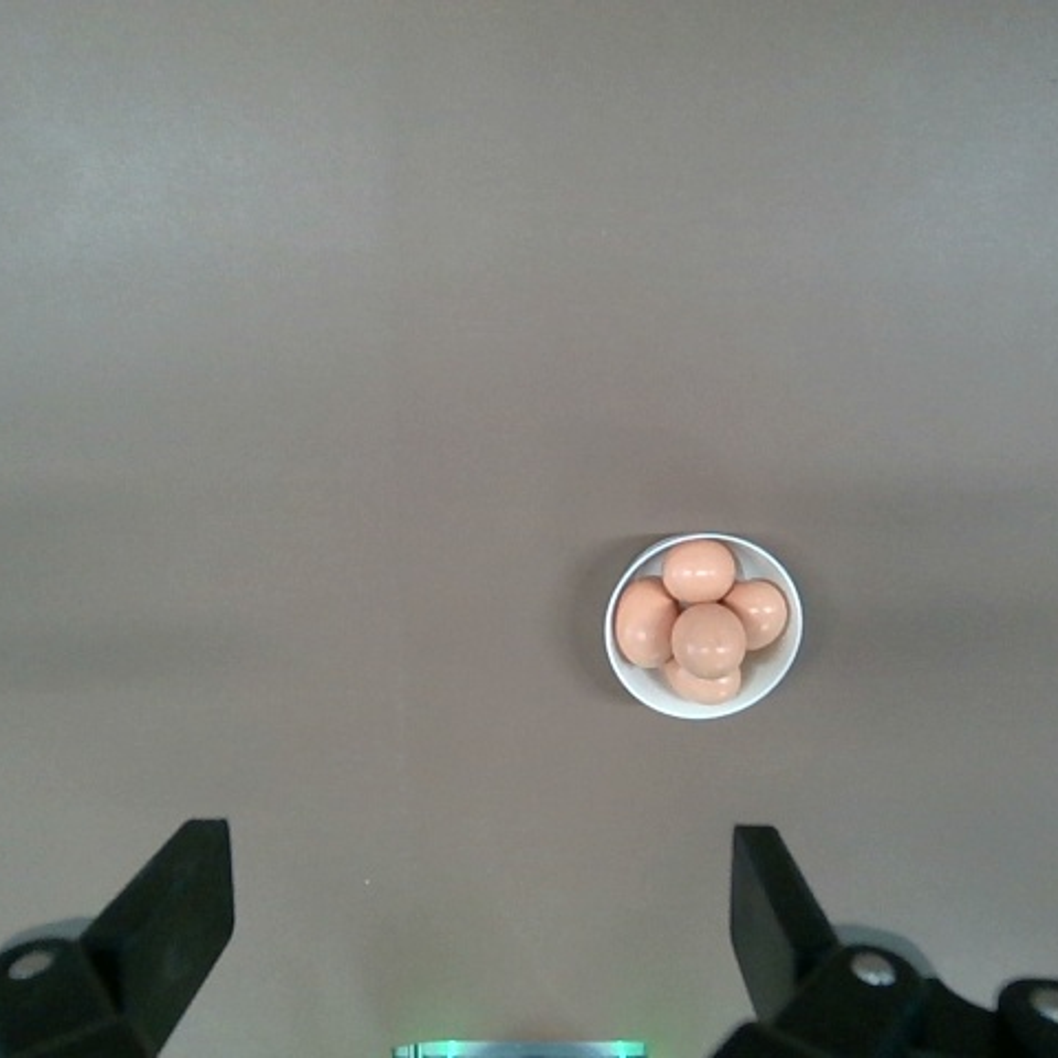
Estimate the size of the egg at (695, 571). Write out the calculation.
Actual size ≈ 4.3 cm
Opposite edges: (662, 571), (735, 571)
Apparent size = 735 − 662 = 73 px
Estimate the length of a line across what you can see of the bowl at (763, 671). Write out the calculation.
Actual size ≈ 12.0 cm
Opposite edges: (605, 627), (801, 627)
Apparent size = 801 − 605 = 196 px
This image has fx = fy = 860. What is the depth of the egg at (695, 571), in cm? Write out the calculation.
Depth = focal length × actual size / apparent size = 860 × 4.3 / 73 = 50.7 cm
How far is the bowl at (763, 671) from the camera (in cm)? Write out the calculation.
Depth = focal length × actual size / apparent size = 860 × 12.0 / 196 = 52.7 cm
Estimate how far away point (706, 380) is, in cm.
51.8
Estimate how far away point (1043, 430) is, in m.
0.525
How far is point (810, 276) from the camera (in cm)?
50.2
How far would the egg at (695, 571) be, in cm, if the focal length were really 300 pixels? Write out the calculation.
Depth = focal length × actual size / apparent size = 300 × 4.3 / 73 = 17.7 cm
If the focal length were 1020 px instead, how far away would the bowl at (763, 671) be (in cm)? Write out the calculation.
Depth = focal length × actual size / apparent size = 1020 × 12.0 / 196 = 62.4 cm
